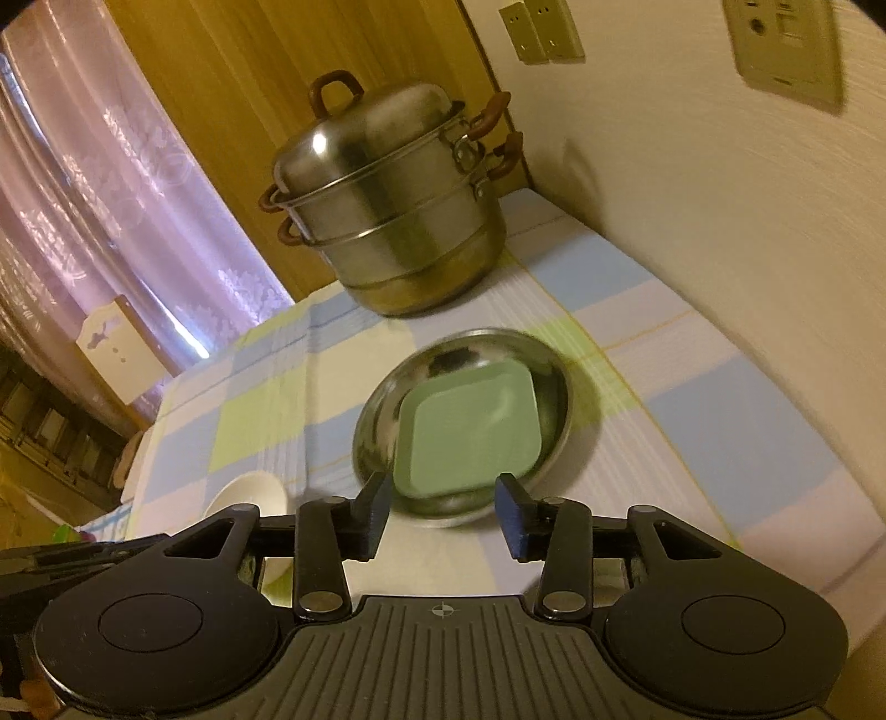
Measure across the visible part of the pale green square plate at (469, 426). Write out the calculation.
Actual span ~ 14.2 cm
Opposite edges: (396, 443), (538, 414)
Apparent span = sqrt((538 - 396)**2 + (443 - 414)**2) = 145 px
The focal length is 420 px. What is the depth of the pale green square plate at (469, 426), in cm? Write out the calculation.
Depth = focal length * actual span / apparent span = 420 * 14.2 / 145 = 41.1 cm
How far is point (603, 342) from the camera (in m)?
0.402
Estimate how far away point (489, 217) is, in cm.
50.8
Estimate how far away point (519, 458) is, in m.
0.342
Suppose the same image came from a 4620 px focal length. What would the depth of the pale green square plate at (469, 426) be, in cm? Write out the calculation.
Depth = focal length * actual span / apparent span = 4620 * 14.2 / 145 = 452.4 cm
